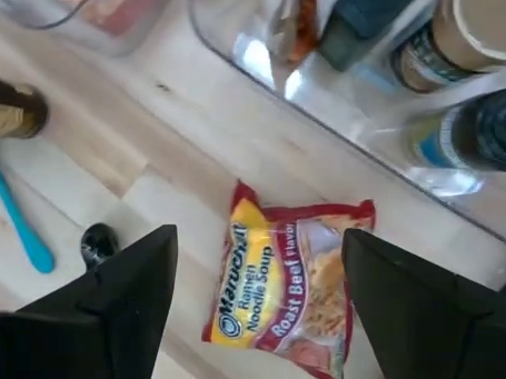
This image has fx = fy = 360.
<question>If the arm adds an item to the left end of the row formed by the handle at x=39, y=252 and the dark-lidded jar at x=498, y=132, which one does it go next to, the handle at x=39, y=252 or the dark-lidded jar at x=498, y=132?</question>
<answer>The handle</answer>
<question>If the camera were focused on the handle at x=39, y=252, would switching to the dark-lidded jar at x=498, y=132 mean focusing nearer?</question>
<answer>Yes</answer>
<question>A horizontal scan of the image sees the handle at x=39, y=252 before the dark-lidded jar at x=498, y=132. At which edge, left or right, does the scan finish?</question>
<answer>Right</answer>
